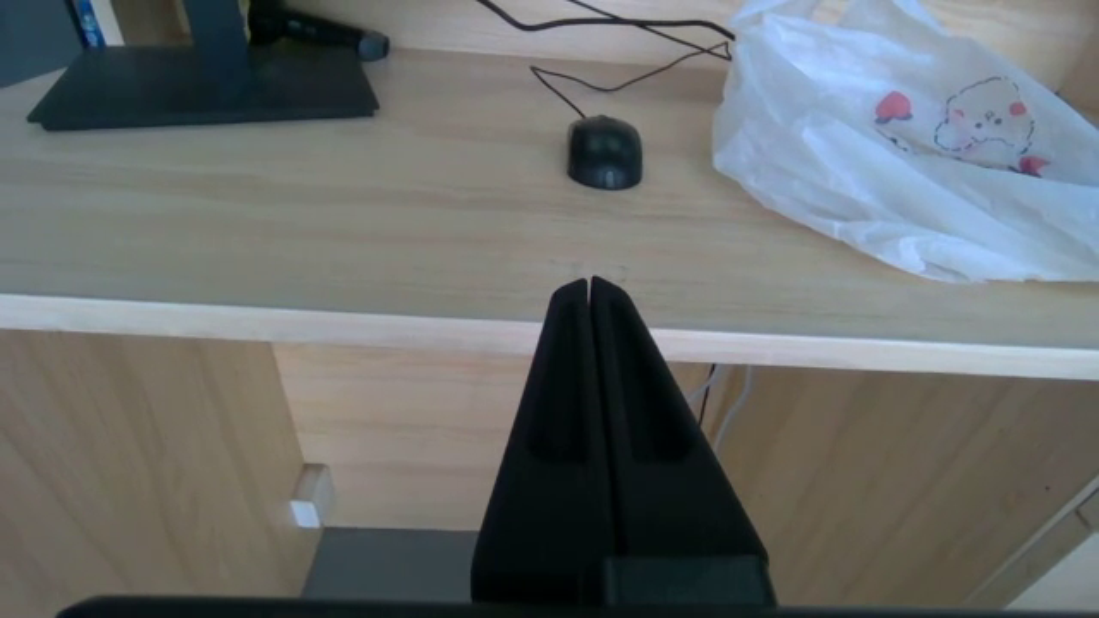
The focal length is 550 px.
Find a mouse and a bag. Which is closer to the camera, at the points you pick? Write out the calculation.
Mouse: pixel (605, 138), depth ≈ 37.2 cm
Bag: pixel (910, 155), depth ≈ 29.5 cm
Compare the depths: 29.5 < 37.2
Closer: bag
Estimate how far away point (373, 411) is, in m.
0.961
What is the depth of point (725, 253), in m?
0.302
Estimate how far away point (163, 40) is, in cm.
58.0
